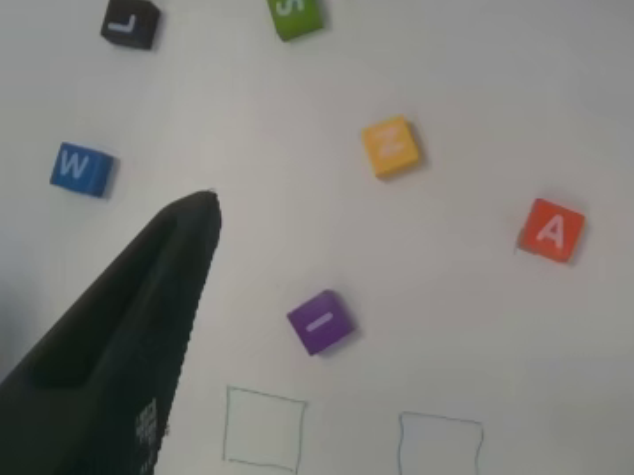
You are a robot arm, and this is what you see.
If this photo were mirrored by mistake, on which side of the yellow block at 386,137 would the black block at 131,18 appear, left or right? right
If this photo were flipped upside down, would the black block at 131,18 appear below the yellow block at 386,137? yes
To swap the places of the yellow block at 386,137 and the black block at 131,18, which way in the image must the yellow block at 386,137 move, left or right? left
